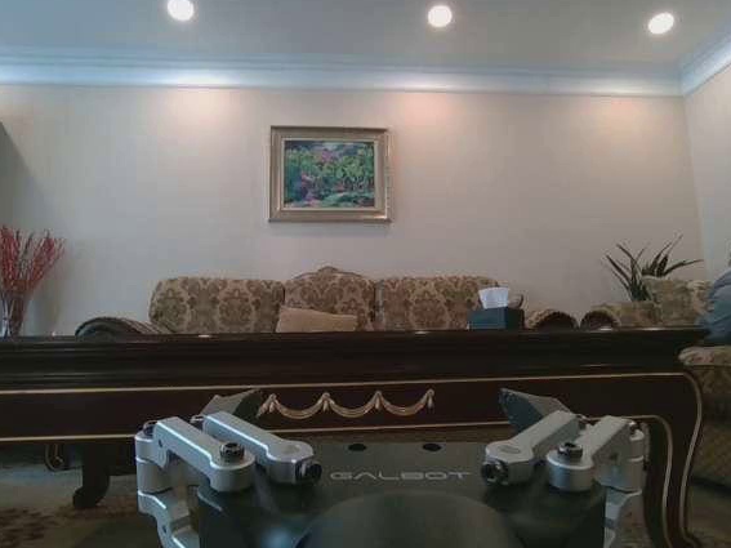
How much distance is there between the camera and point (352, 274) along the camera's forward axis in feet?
10.063

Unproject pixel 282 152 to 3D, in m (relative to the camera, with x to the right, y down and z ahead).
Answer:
(-0.550, -0.805, 3.366)

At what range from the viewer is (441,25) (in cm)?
320.1

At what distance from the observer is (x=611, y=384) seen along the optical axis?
1101 millimetres

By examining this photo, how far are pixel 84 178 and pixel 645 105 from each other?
3939 mm

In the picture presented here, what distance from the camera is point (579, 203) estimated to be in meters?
3.503

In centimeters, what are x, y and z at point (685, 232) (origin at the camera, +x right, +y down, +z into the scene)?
(223.0, -28.6, 353.3)

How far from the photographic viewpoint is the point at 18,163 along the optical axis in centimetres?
319.2

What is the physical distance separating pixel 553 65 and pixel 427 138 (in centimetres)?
110.7

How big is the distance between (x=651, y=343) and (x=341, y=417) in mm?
702

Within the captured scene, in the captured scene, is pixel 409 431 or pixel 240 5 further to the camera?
pixel 240 5

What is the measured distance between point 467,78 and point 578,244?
140.0 centimetres

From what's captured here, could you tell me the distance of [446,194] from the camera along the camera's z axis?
3427 mm

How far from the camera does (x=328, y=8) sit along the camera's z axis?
3021 mm

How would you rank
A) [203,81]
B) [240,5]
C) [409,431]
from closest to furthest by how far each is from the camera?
1. [409,431]
2. [240,5]
3. [203,81]

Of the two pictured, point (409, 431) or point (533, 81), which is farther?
point (533, 81)

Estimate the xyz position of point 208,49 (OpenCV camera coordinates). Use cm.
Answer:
(-105.3, -150.1, 337.0)

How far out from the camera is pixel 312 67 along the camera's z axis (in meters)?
3.495

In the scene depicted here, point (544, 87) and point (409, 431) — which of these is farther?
point (544, 87)

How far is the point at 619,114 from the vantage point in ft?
12.058

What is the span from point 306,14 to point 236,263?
5.210 feet

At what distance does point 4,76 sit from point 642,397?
402.5cm

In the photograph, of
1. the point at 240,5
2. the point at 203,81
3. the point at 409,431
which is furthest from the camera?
the point at 203,81
